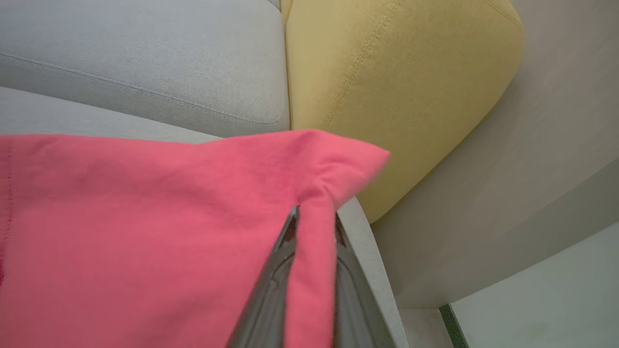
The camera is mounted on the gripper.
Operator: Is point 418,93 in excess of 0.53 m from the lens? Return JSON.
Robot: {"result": false}
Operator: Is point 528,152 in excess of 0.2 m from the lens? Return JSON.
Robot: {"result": true}
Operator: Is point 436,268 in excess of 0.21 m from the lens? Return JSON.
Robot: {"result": true}
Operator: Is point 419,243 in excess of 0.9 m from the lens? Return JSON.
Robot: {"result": false}
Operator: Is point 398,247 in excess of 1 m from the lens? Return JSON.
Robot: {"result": false}
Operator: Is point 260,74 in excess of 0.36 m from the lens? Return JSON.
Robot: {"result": true}
